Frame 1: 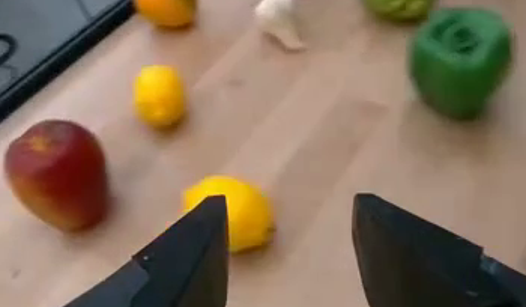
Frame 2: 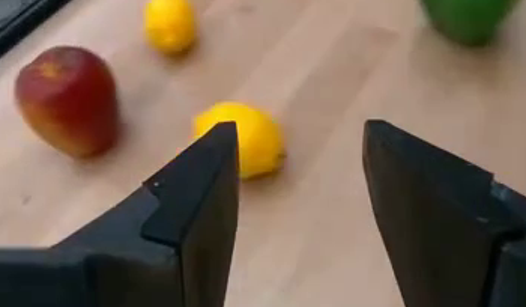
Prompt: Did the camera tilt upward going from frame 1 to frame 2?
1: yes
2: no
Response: 2

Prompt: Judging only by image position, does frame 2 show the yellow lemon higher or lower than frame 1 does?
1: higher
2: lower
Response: 1

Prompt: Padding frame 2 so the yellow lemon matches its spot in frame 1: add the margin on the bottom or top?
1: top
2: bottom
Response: 1

